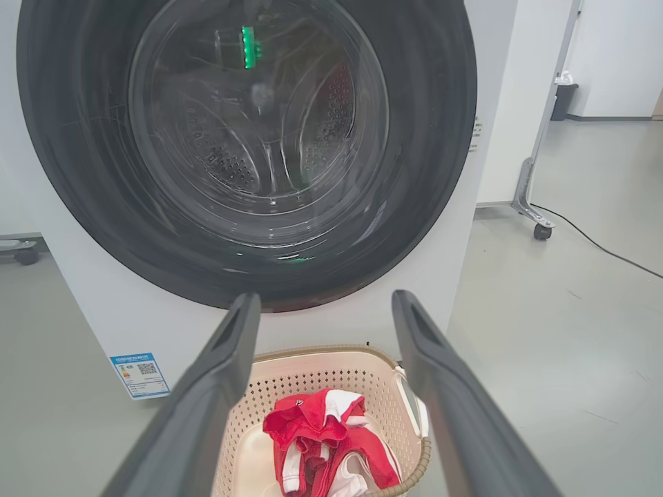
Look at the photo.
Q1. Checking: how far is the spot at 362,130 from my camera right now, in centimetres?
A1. Around 42.2 cm.

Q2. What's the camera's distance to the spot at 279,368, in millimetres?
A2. The depth is 506 mm.

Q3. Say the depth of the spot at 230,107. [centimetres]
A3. About 40.2 cm.

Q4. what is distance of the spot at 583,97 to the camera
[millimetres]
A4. Estimated at 2681 mm.

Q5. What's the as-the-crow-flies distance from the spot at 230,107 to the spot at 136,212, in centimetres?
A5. Around 16.5 cm, point to point.

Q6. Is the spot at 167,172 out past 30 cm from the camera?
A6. Yes

